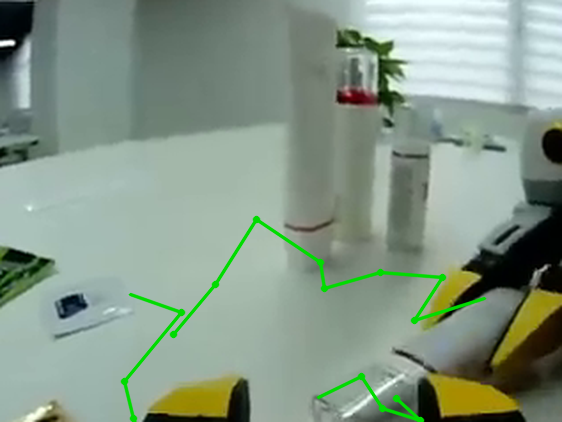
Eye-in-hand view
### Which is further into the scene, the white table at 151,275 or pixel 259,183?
Pixel 259,183

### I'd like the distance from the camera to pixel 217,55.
~312.3cm

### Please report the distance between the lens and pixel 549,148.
~18.7cm

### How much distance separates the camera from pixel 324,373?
~17.3cm

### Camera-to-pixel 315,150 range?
~25.6cm

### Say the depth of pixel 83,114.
~248.2cm

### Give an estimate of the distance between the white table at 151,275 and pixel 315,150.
~15.4cm

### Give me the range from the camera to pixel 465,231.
~35.5cm

